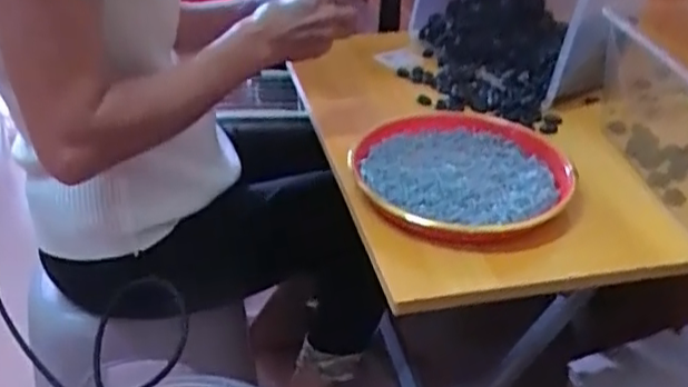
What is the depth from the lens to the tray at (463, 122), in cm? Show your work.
Opposite edges: (350, 169), (573, 169)
Physical size across the line of sight ≈ 23.3 cm
Size in pixels = 573 - 350 = 223 px
Focal length ≈ 720 px
Distance from the camera = focal length × physical size / size in pixels = 720 × 23.3 / 223 = 75.2 cm
